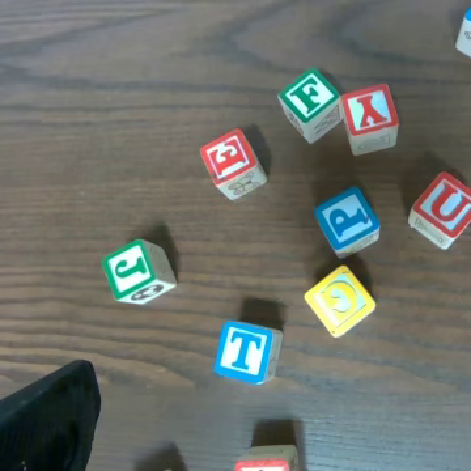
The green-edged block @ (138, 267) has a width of 38mm.
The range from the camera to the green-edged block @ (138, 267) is 262mm.
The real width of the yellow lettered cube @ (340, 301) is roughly 30mm.
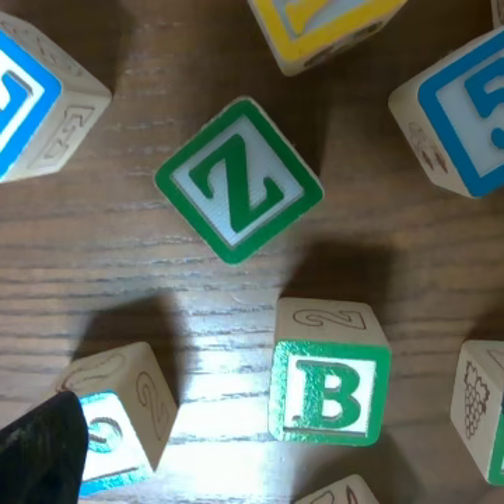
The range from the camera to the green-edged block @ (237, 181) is 105mm.
